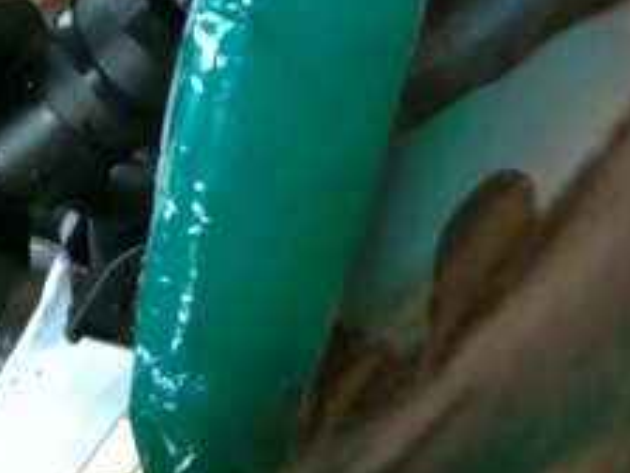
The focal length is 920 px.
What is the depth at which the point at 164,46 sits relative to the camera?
28.4 centimetres

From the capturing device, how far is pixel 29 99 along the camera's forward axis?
30.5 cm

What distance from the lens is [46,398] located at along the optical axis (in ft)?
1.334

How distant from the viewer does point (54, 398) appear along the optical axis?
40.6 cm

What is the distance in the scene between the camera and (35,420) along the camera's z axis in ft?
1.368

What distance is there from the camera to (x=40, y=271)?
1.233ft

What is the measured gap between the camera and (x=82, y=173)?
32.8cm

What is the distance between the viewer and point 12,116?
0.308 metres
